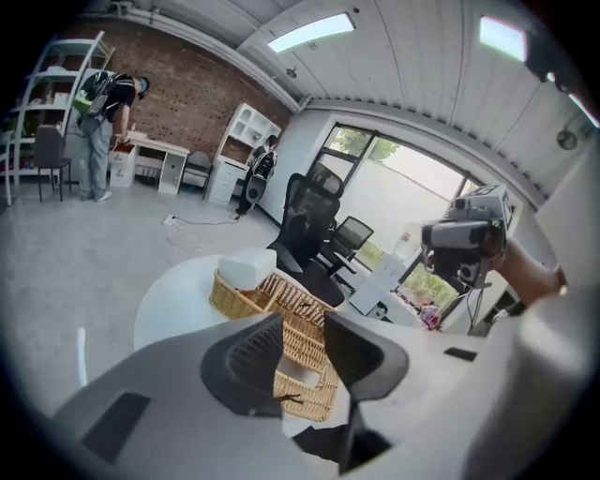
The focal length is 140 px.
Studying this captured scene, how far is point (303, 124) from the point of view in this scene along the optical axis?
264.3cm

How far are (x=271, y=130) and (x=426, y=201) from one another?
325.8 cm

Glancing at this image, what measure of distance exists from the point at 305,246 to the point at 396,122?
246.1cm

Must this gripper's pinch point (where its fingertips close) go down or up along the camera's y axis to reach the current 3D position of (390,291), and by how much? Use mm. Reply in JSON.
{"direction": "down", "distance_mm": 675}

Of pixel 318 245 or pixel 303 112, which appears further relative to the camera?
pixel 303 112

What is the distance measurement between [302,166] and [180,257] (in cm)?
260.2

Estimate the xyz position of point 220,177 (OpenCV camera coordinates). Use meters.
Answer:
(-1.455, -1.127, 2.223)

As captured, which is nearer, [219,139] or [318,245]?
[318,245]

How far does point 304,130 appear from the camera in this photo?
262.9cm

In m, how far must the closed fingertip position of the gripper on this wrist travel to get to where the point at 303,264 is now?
1.02

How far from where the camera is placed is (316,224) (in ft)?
3.64

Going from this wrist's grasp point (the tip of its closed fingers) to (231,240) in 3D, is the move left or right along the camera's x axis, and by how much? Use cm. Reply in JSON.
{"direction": "left", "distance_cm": 91.8}

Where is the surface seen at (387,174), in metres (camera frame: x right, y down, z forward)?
(1.470, -1.115, 2.065)

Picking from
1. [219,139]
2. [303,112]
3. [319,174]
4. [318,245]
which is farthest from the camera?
[303,112]

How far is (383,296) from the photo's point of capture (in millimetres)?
1641

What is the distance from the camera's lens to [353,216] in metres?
2.44

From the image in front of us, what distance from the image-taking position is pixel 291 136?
2.83 meters

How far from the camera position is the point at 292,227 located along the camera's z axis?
0.97 meters

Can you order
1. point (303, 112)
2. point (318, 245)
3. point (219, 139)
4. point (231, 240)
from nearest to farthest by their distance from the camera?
point (318, 245)
point (231, 240)
point (219, 139)
point (303, 112)

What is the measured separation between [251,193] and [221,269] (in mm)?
2282

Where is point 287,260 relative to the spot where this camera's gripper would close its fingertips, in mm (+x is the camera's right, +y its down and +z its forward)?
(-75, 43, 554)

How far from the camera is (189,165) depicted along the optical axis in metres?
2.02

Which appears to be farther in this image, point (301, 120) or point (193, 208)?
point (301, 120)

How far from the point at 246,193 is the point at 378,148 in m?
2.50

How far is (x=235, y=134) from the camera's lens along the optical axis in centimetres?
218.1

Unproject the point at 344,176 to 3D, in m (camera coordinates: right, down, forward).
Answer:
(0.832, -1.225, 2.529)

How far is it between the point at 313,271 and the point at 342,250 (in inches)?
38.13
